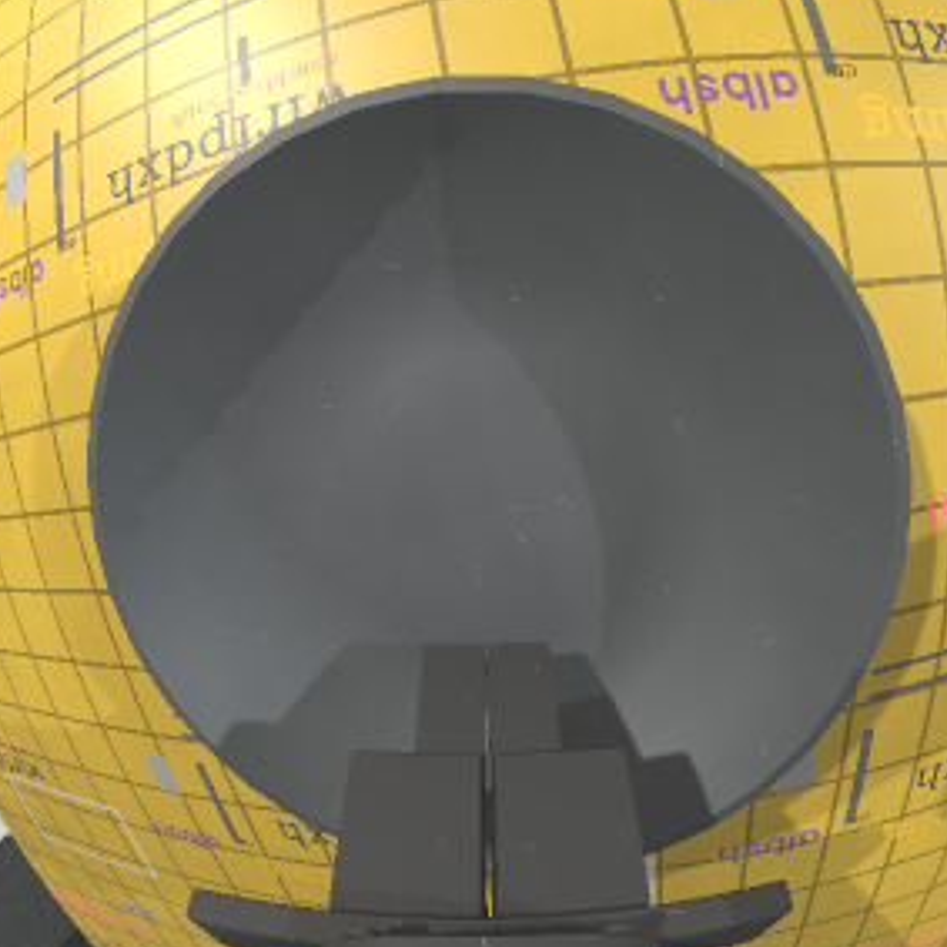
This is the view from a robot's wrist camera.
How much does the wrist need to advance for the fingertips to be even with the bowl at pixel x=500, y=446? Tell me briefly.

Still 2.3cm.

How should I move — left/right, up/down — so the gripper aims at the bowl? Tell me briefly.

Approximately 0.3cm to the right and 4.0cm up.

From the wrist cam's point of view, where is point x=383, y=81 relative to the gripper's aim, horizontally and vertically? Tell me briefly.

Jog 2.4cm to the left and 11.7cm up.

how far do I still have to push forward to be even with point x=383, y=81
Tell me briefly.

5.7cm or so.

